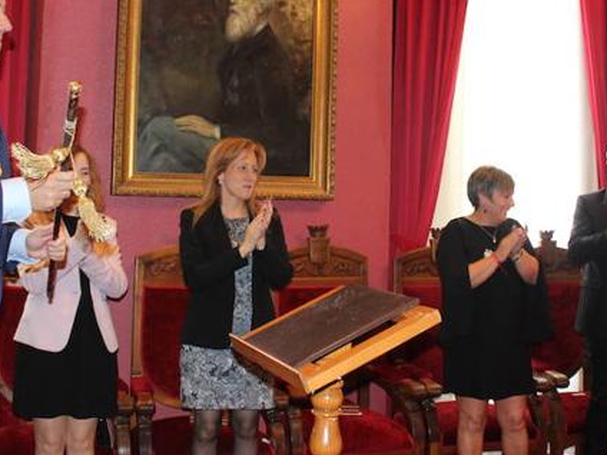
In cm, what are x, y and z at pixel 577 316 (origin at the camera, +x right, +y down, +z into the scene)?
(146, 48, 459)

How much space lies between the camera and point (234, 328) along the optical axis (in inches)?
148

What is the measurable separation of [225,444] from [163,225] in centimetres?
134

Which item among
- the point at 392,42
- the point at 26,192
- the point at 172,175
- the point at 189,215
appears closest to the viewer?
the point at 26,192

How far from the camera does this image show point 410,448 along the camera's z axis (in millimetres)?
4190

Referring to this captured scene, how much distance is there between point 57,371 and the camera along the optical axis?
3.38 metres

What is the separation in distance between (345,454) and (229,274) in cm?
114

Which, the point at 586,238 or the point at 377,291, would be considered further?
the point at 586,238

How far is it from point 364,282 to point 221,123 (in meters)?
1.23

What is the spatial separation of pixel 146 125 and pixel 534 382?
2.43 m

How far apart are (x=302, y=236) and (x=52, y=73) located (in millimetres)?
1691

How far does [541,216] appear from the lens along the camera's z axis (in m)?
6.04

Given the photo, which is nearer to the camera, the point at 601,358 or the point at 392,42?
the point at 601,358

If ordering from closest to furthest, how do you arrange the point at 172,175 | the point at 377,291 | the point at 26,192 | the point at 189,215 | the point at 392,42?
the point at 26,192
the point at 377,291
the point at 189,215
the point at 172,175
the point at 392,42

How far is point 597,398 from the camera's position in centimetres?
450

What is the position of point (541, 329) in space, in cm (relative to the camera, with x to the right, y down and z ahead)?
(111, 48, 402)

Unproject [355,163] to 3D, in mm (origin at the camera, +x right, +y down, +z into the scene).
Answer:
(315, -385, 5155)

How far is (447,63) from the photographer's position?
5.55 meters

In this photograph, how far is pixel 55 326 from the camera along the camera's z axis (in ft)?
11.1

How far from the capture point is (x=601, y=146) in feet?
19.8

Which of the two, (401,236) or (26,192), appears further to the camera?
(401,236)

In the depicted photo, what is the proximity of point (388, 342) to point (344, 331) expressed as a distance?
0.48 feet

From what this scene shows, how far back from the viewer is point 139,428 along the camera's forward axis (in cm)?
377
